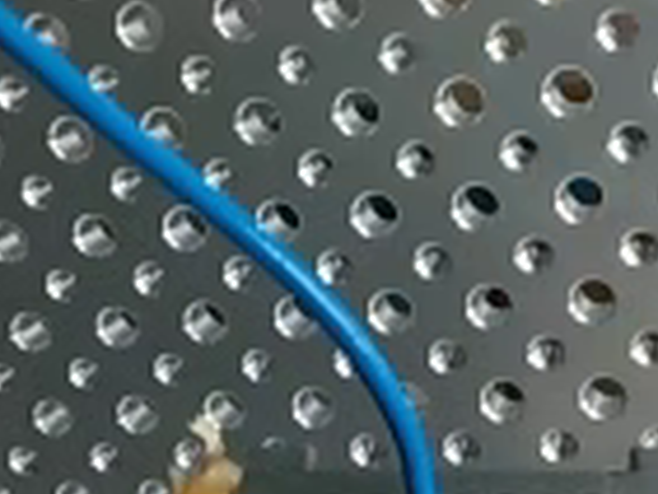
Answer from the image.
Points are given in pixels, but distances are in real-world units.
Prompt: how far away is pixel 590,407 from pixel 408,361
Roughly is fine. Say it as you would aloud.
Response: Four centimetres.

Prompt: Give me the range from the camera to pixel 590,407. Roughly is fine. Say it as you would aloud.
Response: Twenty-seven centimetres.

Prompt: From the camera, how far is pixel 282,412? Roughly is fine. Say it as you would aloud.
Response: Twenty-nine centimetres.

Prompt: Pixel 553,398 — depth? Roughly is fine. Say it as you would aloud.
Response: Twenty-seven centimetres.

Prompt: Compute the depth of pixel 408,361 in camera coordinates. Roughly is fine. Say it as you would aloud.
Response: Twenty-eight centimetres.

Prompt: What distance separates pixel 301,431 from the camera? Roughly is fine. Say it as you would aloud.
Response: Twenty-nine centimetres.

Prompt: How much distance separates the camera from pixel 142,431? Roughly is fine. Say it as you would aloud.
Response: Thirty centimetres.

